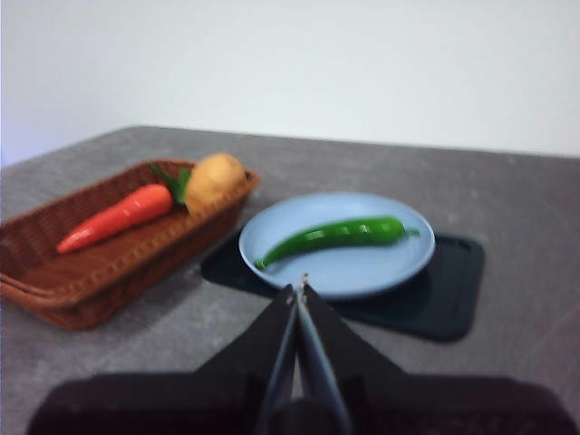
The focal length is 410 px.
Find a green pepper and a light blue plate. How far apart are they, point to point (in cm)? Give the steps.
Green pepper: pixel (381, 230), depth: about 42.2 cm
Light blue plate: pixel (365, 271), depth: about 39.9 cm
Gap in the image plane: about 4.4 cm
Depth gap = 42.2 - 39.9 = 2.3 cm
Total distance = sqrt(gap in the image plane^2 + depth gap^2) = sqrt(4.4^2 + 2.3^2) = 5.0 cm
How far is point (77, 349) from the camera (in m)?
0.341
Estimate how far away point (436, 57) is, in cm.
65.4
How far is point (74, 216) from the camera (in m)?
0.476
